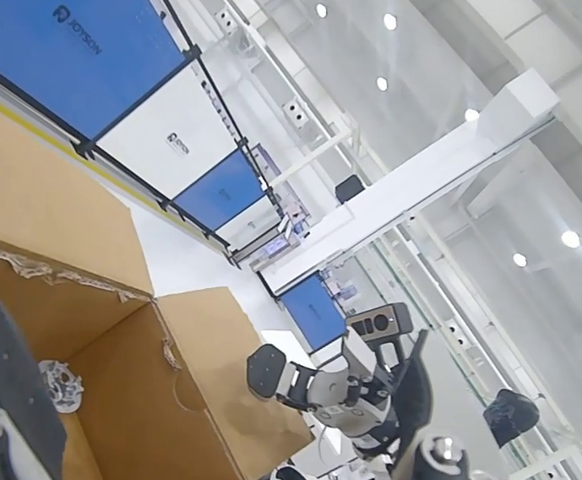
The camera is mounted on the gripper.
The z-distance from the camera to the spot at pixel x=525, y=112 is 481.4 cm.
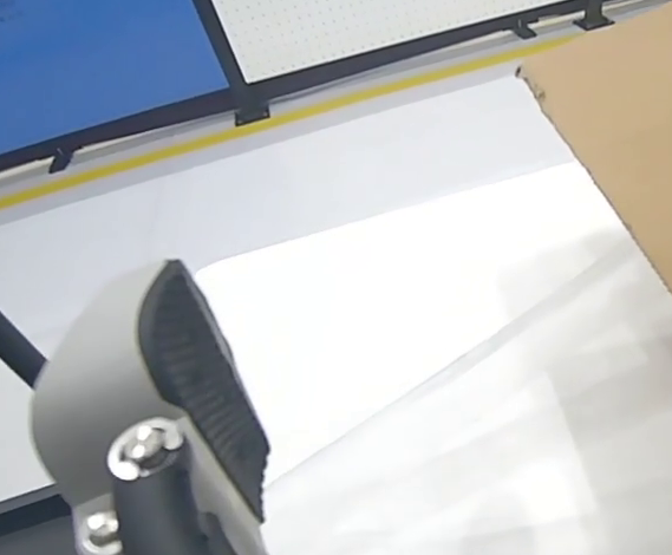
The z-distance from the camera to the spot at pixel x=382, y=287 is 38.9 cm.
